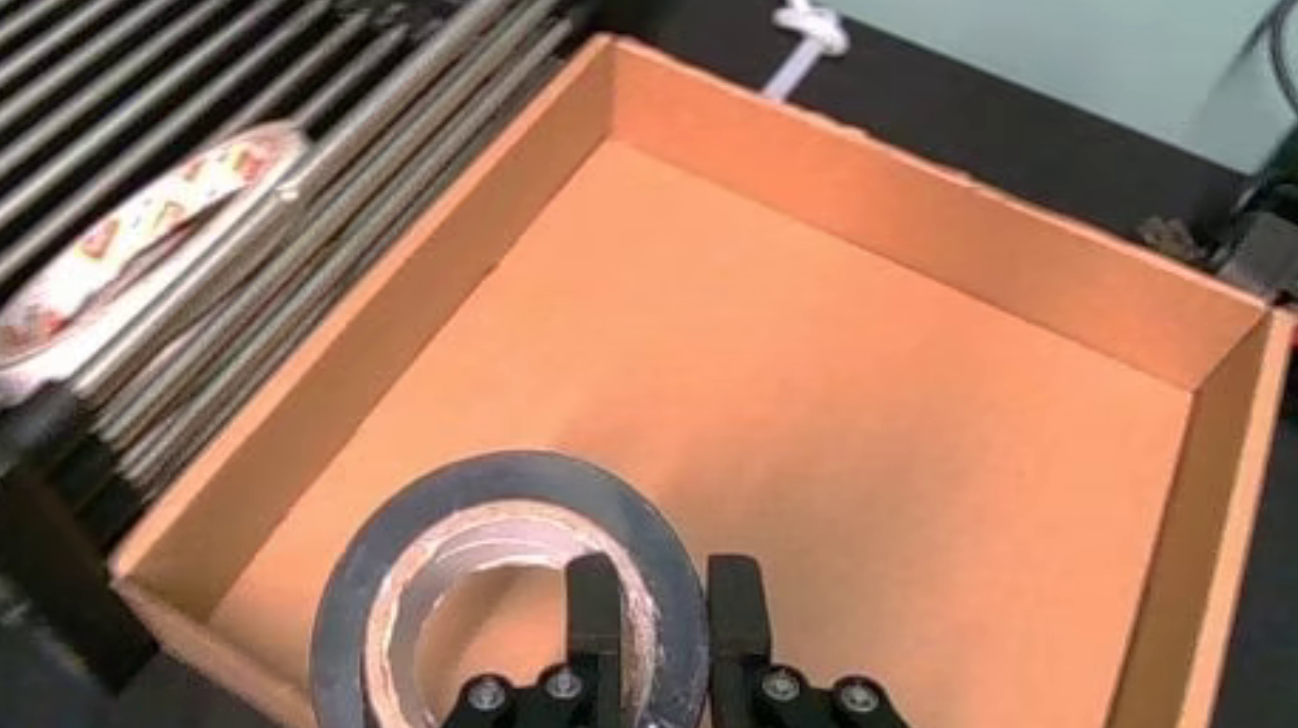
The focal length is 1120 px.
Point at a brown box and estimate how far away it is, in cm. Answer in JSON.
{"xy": [973, 420], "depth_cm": 29.4}
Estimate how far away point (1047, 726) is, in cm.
24.4
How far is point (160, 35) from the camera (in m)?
0.368
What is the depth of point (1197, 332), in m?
0.289
